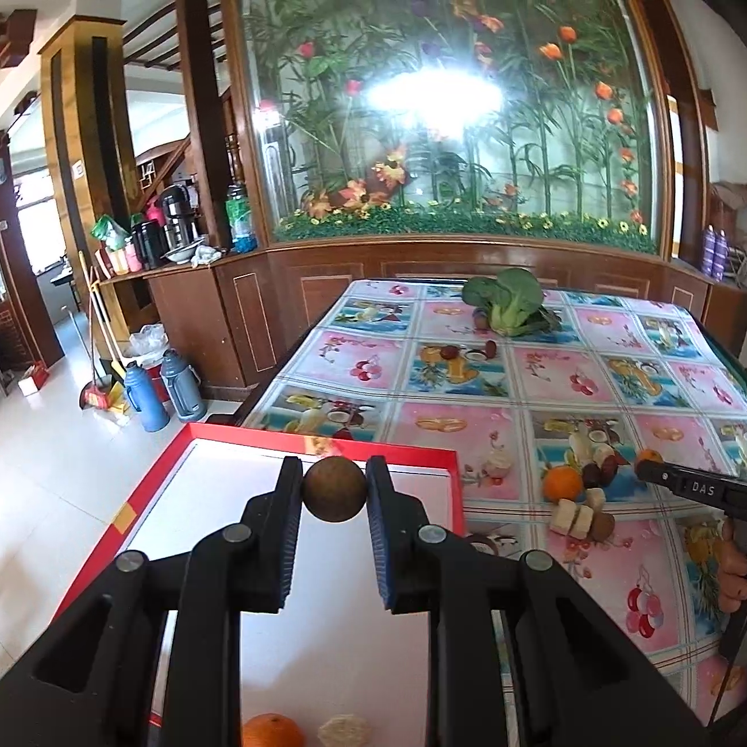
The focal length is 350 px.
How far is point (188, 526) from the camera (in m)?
0.26
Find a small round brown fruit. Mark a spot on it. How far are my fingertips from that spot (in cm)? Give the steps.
Where the fingertips would meet: at (330, 471), depth: about 13.1 cm
Small round brown fruit: at (333, 483), depth: about 11.1 cm
Ahead = object depth - fingertip depth = 11.1 - 13.1 = -2.0 cm
Right of the fingertips: about 0.1 cm
Down from the fingertips: about -0.1 cm
Distance = sqrt(ahead^2 + right^2 + down^2) = sqrt((-2.0)^2 + 0.1^2 + (-0.1)^2) = 2.0 cm
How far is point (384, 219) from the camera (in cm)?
128.6
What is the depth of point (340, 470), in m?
0.11
